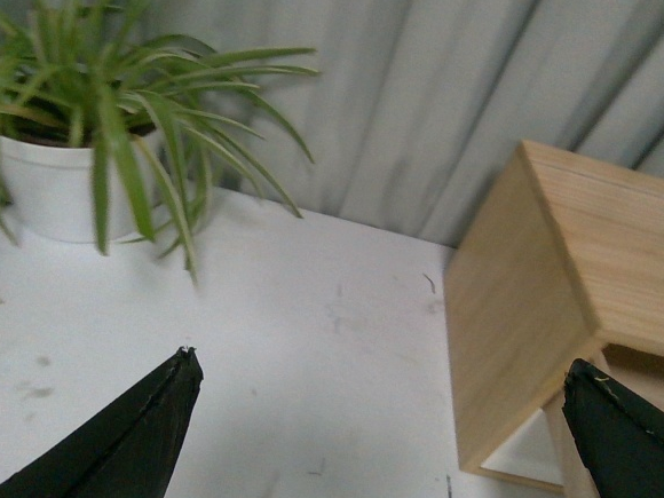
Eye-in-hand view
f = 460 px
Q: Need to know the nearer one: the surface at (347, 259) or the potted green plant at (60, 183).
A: The potted green plant at (60, 183)
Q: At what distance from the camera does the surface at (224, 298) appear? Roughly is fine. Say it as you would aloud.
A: Fifty centimetres
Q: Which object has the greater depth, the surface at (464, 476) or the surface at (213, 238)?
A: The surface at (213, 238)
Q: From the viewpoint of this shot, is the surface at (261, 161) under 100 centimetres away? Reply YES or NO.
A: YES
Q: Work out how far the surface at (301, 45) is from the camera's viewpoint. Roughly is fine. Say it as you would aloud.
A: Fifty-one centimetres
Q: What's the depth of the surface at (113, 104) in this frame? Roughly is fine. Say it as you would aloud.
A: Forty-one centimetres
